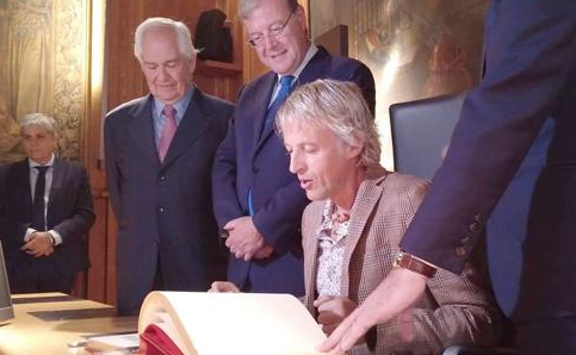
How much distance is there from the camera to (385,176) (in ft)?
6.17

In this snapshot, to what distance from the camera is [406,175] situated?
6.17ft

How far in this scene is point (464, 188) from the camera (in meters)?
1.03

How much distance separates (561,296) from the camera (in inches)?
45.1

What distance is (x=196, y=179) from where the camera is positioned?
2.81 metres

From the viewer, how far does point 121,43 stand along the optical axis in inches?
223

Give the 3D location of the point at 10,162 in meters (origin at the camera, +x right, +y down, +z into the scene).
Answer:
(-1.96, -0.10, 5.12)

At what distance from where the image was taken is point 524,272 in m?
1.19

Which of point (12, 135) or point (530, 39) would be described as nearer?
point (530, 39)

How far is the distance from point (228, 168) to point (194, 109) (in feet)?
1.34

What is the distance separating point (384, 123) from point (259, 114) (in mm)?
1784

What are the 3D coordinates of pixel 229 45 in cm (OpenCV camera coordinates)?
(-46, -105, 575)

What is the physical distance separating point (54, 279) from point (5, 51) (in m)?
1.92

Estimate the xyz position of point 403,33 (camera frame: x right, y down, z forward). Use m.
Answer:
(0.64, -0.79, 3.95)

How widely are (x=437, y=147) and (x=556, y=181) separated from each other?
2.97ft

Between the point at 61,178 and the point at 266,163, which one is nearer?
the point at 266,163

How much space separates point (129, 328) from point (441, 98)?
106 cm

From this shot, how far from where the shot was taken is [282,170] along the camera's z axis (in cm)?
244

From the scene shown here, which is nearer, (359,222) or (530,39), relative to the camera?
(530,39)

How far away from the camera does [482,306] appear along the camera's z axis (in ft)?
5.22

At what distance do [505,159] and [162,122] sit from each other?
211cm

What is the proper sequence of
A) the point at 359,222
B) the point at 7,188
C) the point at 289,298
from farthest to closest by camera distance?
1. the point at 7,188
2. the point at 359,222
3. the point at 289,298

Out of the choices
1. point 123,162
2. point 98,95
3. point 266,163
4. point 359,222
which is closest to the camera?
point 359,222
